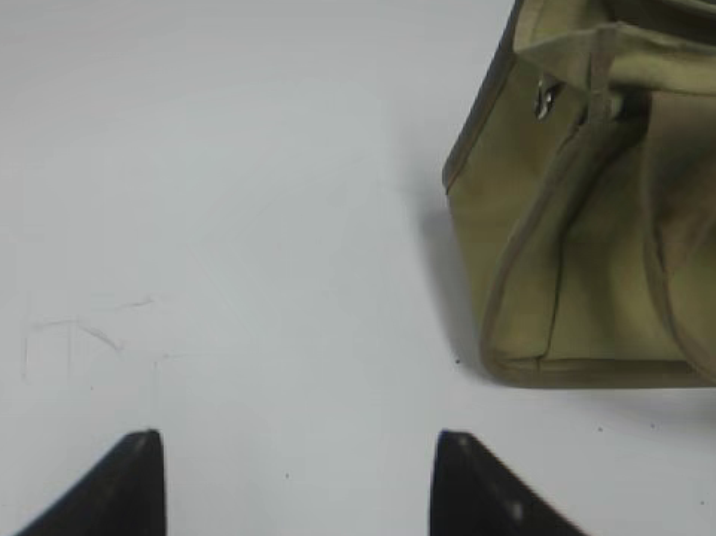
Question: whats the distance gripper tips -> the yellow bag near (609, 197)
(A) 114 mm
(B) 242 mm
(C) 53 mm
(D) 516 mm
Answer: (B) 242 mm

